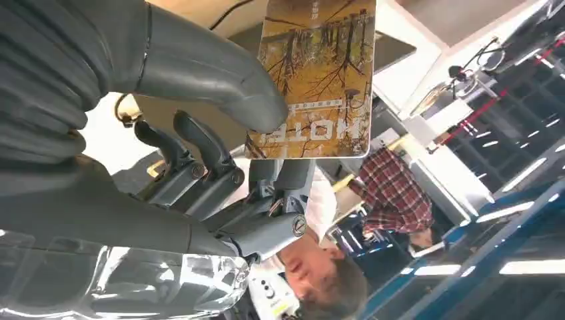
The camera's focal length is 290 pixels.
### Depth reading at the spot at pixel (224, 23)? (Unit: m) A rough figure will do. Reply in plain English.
I'd estimate 0.5 meters.

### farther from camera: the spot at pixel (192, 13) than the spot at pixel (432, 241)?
Nope

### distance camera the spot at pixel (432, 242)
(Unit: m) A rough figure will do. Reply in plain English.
Looks like 2.0 meters.

